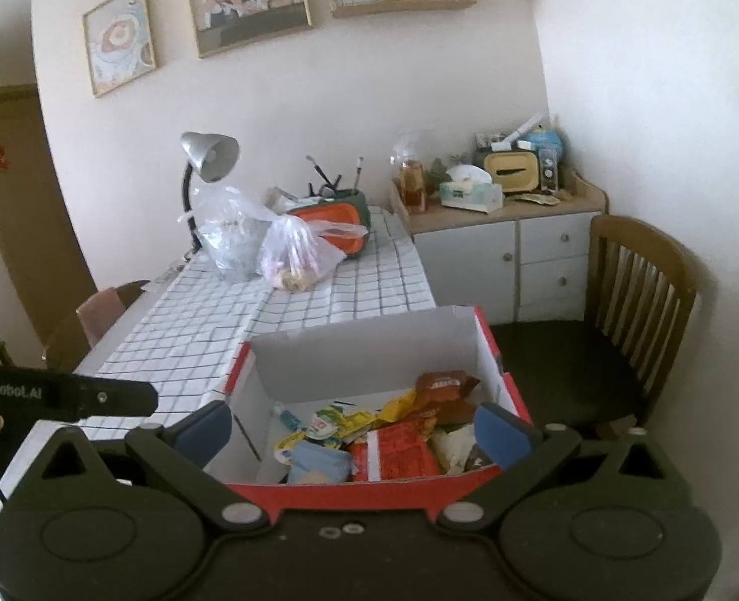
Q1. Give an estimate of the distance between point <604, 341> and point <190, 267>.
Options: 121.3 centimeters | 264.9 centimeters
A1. 121.3 centimeters

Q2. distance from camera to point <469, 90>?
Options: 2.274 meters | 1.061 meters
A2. 1.061 meters

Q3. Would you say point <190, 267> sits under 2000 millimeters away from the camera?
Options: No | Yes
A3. Yes

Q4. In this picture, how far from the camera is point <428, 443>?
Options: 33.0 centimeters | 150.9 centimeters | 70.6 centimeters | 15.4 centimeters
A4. 33.0 centimeters

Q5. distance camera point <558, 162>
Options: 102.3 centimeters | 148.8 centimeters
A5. 102.3 centimeters

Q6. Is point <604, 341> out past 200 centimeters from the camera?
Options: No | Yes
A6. No

